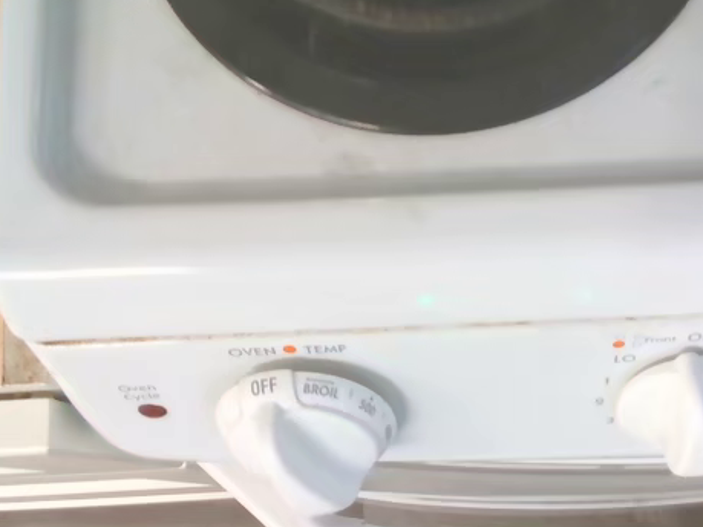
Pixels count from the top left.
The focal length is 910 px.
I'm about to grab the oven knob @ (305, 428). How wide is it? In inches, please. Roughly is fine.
Around 2in, I'd say.

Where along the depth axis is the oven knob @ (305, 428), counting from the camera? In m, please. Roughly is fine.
It's about 0.30m away.

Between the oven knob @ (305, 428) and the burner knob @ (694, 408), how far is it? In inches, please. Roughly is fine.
Roughly 5in.

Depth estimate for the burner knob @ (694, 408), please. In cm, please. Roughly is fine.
Somewhere near 29cm.

